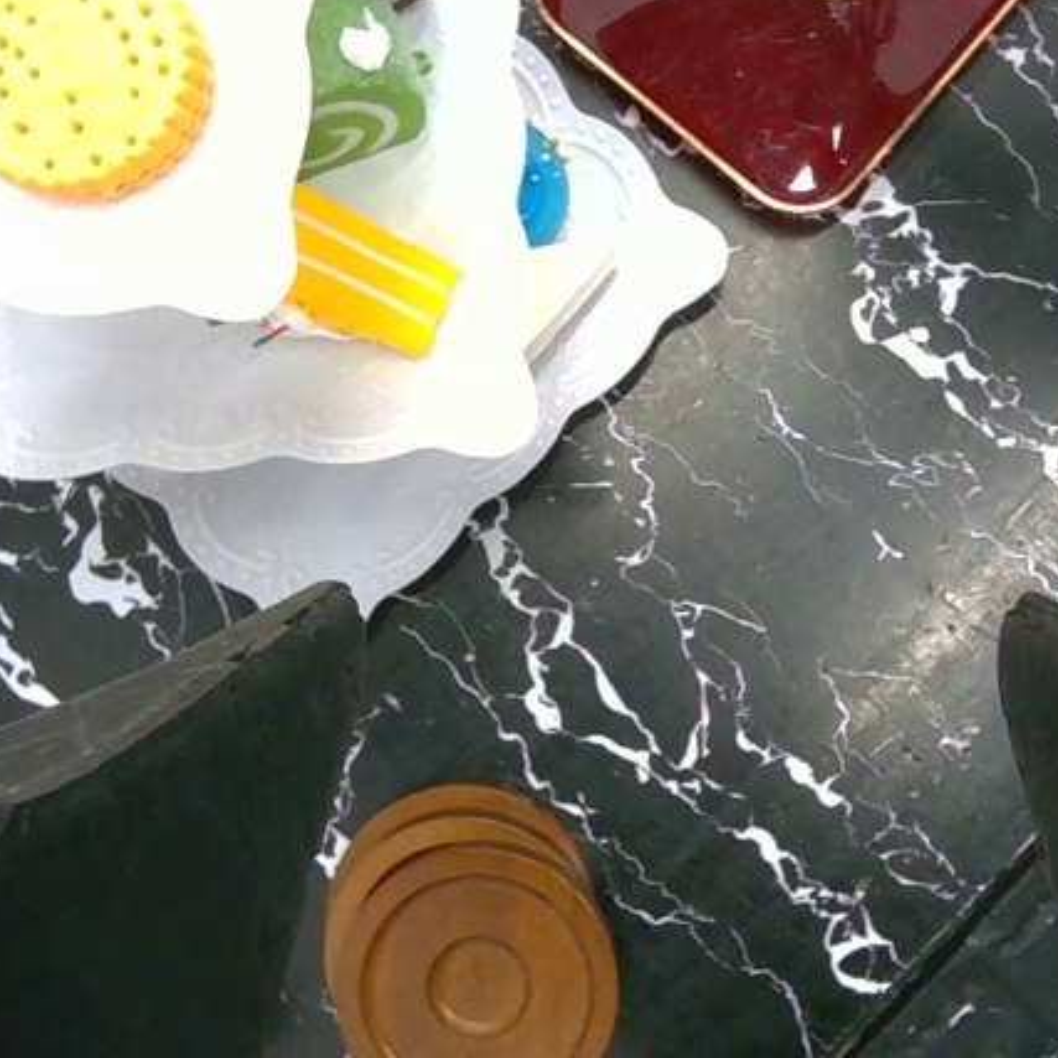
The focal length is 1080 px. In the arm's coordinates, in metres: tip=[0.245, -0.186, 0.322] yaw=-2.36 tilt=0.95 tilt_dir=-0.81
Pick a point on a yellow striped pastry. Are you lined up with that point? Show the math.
Yellow striped pastry: at (375, 283)
Going straight down, the gripper lands at: (661, 566)
Gap right in the image: about -0.085 m
Gap up in the image: about 0.085 m
Image right, in the arm's axes = (cos(yaw), sin(yaw)) = (cos(-2.36), sin(-2.36)) = (-0.710, -0.704)
Image up, in the arm's axes = (-sin(yaw), cos(yaw)) = (0.704, -0.710)
Move = gap right * image right + gap up * image up = -0.085 * (-0.710, -0.704) + 0.085 * (0.704, -0.710) = (0.120, -0.001) m
Goal = tip + move = (0.245, -0.186) + (0.120, -0.001) = (0.365, -0.187) m
Length of the move = sqrt(0.120^2 + (-0.001)^2) = 0.120 m
Lined up (within 0.02 m)? 0.120 >= 0.02, so no
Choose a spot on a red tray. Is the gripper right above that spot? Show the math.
Red tray: at (781, 35)
Going straight down, the gripper lands at: (661, 566)
Gap right in the image: about 0.052 m
Gap up in the image: about 0.230 m
Image right, in the arm's axes = (cos(yaw), sin(yaw)) = (cos(-2.36), sin(-2.36)) = (-0.710, -0.704)
Image up, in the arm's axes = (-sin(yaw), cos(yaw)) = (0.704, -0.710)
Move = gap right * image right + gap up * image up = 0.052 * (-0.710, -0.704) + 0.230 * (0.704, -0.710) = (0.125, -0.200) m
Goal = tip + move = (0.245, -0.186) + (0.125, -0.200) = (0.370, -0.386) m
Length of the move = sqrt(0.125^2 + (-0.200)^2) = 0.236 m
Lined up (within 0.02 m)? 0.236 >= 0.02, so no
